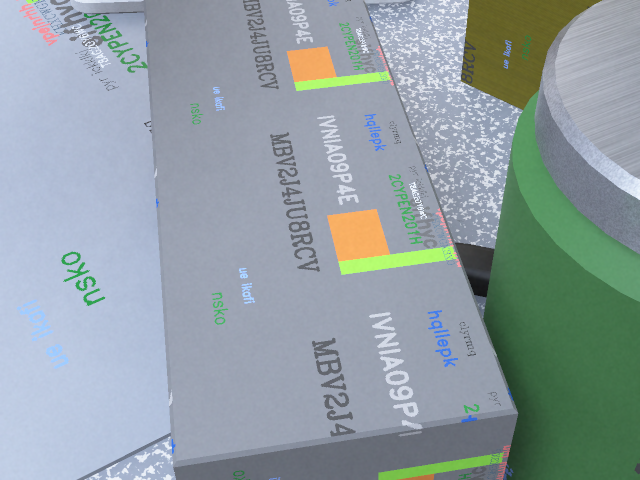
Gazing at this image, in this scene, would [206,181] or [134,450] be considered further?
[134,450]

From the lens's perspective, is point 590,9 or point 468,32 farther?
point 468,32

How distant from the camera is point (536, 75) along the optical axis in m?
0.34

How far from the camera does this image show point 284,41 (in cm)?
26.7

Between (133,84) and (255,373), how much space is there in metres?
0.21

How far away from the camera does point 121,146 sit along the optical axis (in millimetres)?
344

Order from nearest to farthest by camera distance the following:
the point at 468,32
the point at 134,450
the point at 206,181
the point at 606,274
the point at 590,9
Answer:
the point at 606,274 → the point at 590,9 → the point at 206,181 → the point at 134,450 → the point at 468,32

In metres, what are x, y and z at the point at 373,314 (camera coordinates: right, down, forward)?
(0.011, 0.016, 0.197)

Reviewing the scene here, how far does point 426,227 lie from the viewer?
0.702 ft

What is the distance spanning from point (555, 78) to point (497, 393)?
0.202 feet

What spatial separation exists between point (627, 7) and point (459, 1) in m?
0.23

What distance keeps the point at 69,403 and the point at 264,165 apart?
9.4cm

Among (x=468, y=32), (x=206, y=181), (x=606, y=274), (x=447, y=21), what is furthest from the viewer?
(x=447, y=21)

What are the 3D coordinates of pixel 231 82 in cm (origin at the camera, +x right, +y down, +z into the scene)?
(-2.4, -4.3, 25.4)

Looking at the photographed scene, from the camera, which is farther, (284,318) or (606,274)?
(284,318)

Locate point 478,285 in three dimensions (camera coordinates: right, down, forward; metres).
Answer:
(0.048, 0.014, 0.284)

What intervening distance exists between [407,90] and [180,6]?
115 millimetres

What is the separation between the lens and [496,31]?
34.3 centimetres

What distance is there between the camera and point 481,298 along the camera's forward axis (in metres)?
0.29

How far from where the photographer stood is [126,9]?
0.40 metres

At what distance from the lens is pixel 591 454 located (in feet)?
0.65

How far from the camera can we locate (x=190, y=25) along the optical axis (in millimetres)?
274
